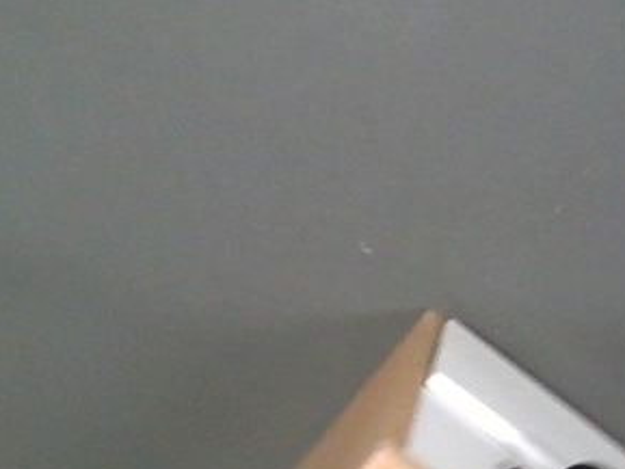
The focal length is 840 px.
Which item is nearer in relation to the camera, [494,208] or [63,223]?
[494,208]

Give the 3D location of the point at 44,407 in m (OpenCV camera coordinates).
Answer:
(-0.185, 0.122, 0.617)

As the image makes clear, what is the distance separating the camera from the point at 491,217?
52.0cm

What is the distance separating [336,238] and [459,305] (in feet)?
0.30

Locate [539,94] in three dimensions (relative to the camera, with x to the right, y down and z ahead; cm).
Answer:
(13.7, -8.5, 49.9)

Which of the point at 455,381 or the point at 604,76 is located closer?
the point at 455,381

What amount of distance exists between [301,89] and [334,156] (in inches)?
1.77

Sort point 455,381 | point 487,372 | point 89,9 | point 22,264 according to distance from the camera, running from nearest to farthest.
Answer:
point 455,381
point 487,372
point 89,9
point 22,264

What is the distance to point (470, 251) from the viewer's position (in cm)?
52.7

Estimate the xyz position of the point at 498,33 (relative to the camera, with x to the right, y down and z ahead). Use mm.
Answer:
(111, -120, 498)

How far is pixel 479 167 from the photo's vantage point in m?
0.52

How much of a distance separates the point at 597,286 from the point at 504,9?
7.06 inches

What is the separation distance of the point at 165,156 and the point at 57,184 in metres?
0.08

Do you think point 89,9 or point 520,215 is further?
point 89,9

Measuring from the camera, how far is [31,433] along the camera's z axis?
0.62 m

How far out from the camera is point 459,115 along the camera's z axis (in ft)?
1.68

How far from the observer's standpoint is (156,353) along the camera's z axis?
0.59 meters

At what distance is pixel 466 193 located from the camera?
1.710 ft

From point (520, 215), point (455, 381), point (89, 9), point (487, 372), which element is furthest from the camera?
point (89, 9)

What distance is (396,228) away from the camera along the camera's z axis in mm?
535

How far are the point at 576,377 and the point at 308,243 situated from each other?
0.20 metres

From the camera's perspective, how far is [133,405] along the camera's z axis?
60.2cm

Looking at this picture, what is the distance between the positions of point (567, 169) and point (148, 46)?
0.884 ft
